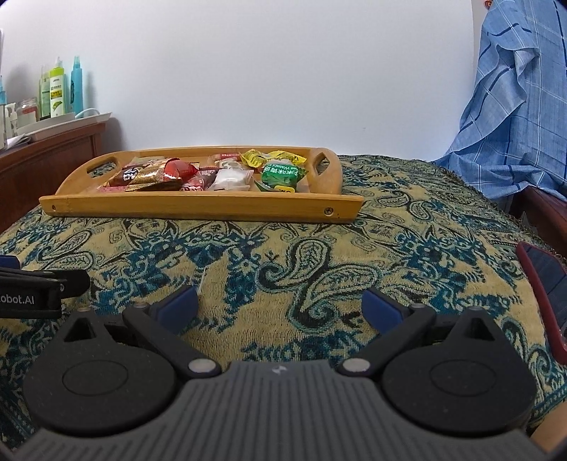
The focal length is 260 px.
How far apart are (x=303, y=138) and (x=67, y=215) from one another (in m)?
0.543

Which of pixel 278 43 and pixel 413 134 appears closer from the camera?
pixel 278 43

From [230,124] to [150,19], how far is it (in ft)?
1.295

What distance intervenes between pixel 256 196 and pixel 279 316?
4.46 inches

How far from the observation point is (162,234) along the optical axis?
0.697 feet

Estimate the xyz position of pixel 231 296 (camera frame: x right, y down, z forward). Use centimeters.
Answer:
(-3.0, 4.3, 15.5)

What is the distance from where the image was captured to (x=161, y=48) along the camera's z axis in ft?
1.708

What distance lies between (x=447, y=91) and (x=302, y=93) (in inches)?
16.02

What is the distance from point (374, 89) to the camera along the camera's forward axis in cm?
57.0

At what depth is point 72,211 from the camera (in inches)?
9.25

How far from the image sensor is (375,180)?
36.3 cm

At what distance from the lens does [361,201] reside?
0.223 metres

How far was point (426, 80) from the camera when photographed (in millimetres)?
545

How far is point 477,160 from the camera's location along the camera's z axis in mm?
535

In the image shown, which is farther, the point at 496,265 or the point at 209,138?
the point at 209,138

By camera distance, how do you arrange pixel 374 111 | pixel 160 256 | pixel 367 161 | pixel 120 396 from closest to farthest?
pixel 120 396
pixel 160 256
pixel 367 161
pixel 374 111

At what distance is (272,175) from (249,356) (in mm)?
176

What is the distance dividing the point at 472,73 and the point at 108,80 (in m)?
1.042

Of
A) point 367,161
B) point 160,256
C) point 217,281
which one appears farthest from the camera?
point 367,161

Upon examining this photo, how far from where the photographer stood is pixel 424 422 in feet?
0.111

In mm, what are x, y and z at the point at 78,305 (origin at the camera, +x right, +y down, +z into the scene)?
(-134, 53, 132)

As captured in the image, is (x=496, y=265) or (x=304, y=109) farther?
(x=304, y=109)

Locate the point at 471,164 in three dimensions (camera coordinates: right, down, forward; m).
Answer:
(0.467, -0.150, 0.512)
